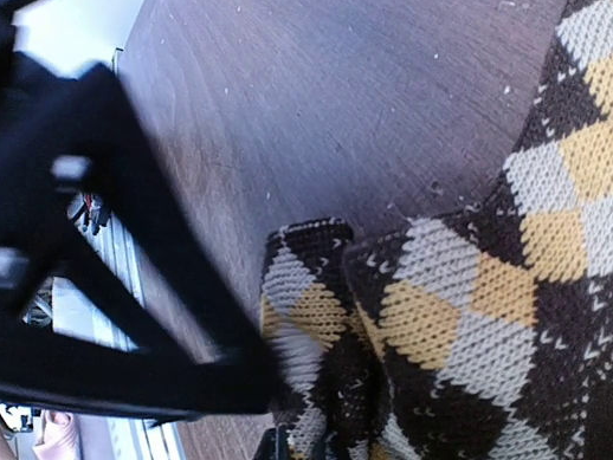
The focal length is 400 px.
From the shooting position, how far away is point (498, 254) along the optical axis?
0.06 metres

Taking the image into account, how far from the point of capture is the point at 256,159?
14.6cm

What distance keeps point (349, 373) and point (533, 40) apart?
0.267ft

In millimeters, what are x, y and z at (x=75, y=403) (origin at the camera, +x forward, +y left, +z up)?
(60, 42, -32)

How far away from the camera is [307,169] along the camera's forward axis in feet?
0.40

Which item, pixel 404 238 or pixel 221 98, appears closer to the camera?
pixel 404 238

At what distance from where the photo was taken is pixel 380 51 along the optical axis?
0.10m

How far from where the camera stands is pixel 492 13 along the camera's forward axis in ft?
0.25

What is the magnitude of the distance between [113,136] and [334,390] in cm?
7.0

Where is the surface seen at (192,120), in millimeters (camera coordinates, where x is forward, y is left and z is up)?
(203, 61, 59)

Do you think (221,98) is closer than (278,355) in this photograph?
No

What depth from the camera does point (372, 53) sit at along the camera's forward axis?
0.347ft

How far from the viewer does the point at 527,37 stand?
70 mm

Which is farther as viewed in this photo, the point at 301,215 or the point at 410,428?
the point at 301,215

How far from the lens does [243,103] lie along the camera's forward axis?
6.30 inches

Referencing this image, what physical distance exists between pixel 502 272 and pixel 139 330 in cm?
9.2

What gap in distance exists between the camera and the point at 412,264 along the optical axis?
62 millimetres

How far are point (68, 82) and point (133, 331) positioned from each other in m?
0.07

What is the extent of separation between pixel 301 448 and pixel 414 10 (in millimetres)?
112

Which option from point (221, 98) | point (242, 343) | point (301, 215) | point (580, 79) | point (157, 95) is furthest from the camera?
point (157, 95)

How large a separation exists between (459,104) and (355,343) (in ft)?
0.19

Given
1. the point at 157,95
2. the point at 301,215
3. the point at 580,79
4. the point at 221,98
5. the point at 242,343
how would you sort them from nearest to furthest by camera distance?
the point at 580,79 → the point at 242,343 → the point at 301,215 → the point at 221,98 → the point at 157,95

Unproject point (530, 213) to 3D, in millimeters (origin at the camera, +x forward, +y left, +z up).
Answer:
(64, -40, 3)
